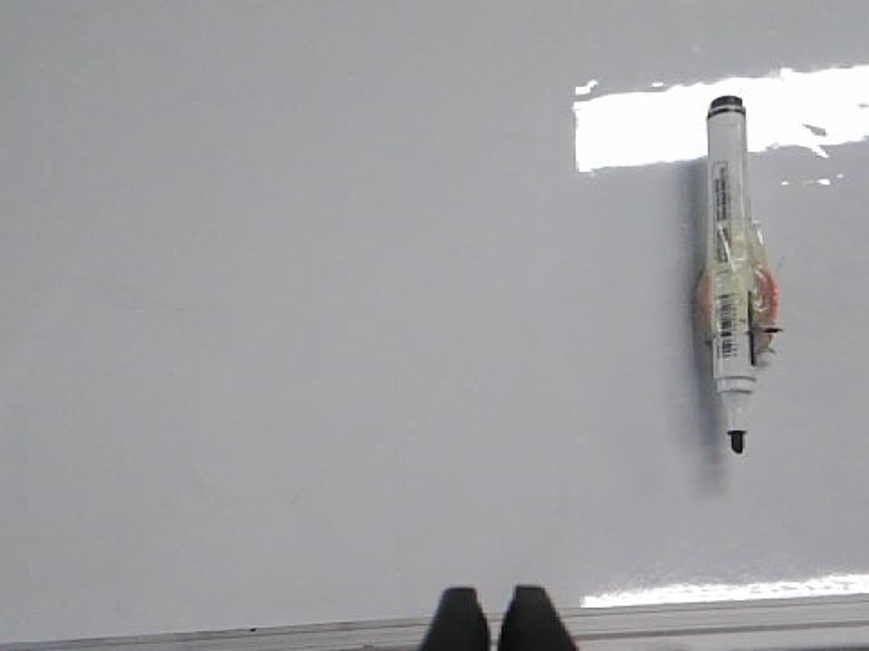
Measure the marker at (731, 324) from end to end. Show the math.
Physical size ≈ 13.4 cm
Endpoints: (731, 96), (731, 447)
Apparent size = 447 - 96 = 351 px
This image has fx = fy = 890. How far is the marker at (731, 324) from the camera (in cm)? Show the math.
Depth = focal length × physical size / apparent size = 890 × 13.4 / 351 = 34.0 cm
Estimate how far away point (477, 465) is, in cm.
33.0
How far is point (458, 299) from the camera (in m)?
0.348
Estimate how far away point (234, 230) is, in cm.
35.7
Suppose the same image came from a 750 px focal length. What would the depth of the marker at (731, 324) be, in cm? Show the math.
Depth = focal length × physical size / apparent size = 750 × 13.4 / 351 = 28.6 cm
